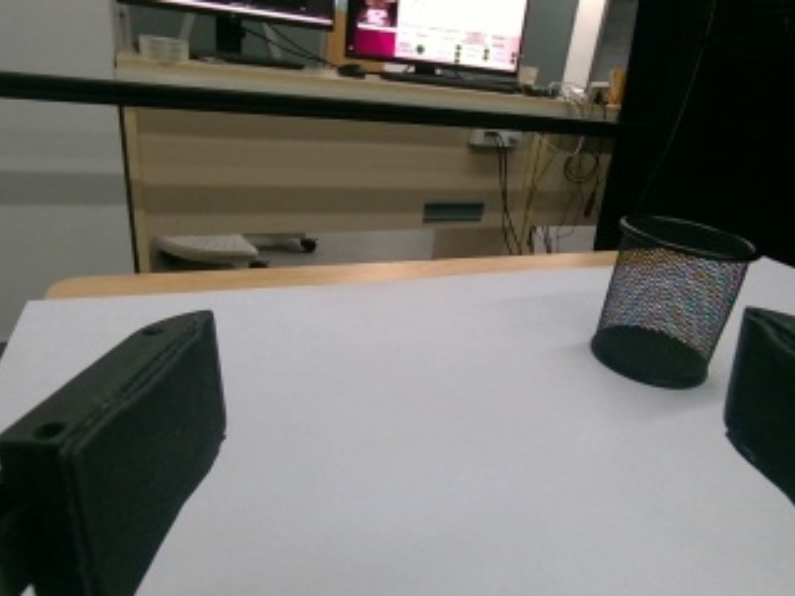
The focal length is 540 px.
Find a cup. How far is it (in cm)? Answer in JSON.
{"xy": [676, 281], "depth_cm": 34.2}
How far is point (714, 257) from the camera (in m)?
0.326
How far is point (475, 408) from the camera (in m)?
0.318
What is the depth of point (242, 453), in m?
0.261
